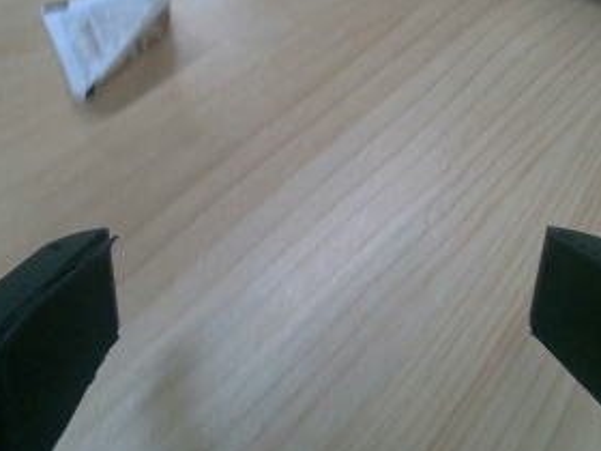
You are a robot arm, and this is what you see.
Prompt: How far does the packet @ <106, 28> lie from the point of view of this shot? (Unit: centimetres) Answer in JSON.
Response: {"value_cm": 16.8}

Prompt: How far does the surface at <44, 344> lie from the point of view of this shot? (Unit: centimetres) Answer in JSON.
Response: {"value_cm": 6.6}

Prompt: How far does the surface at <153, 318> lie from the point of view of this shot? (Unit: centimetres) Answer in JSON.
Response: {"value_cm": 13.2}

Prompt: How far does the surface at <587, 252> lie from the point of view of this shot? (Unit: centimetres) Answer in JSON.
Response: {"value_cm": 8.4}

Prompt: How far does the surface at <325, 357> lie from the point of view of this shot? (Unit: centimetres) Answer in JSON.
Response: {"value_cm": 13.0}

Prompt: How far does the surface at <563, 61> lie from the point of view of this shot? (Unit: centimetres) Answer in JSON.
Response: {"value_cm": 18.9}

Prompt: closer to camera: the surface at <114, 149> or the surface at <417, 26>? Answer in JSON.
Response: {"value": "surface at <114, 149>"}

